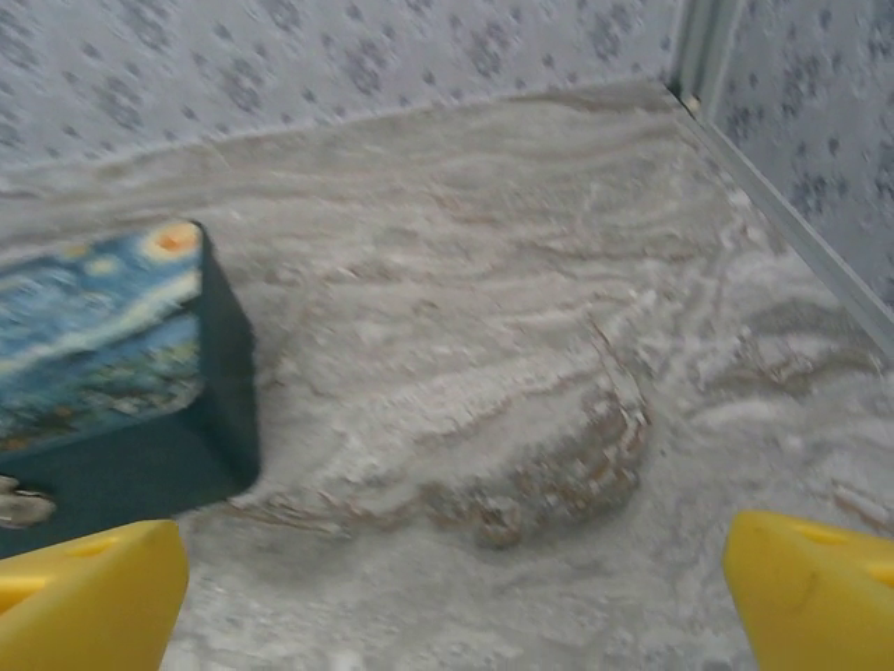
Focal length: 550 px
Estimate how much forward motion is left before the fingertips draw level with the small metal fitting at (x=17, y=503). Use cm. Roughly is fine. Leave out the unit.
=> 9
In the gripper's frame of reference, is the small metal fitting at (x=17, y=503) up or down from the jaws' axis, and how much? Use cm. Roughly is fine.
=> 8 down
